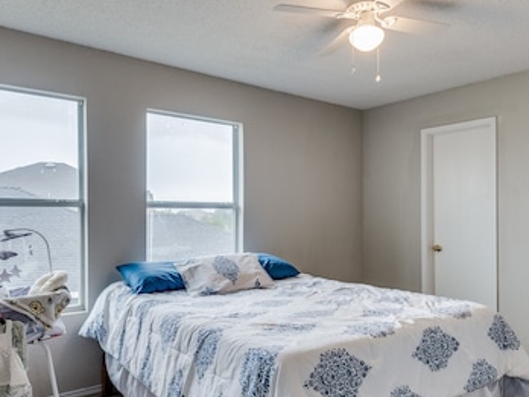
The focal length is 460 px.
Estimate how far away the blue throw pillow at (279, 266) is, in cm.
370.3
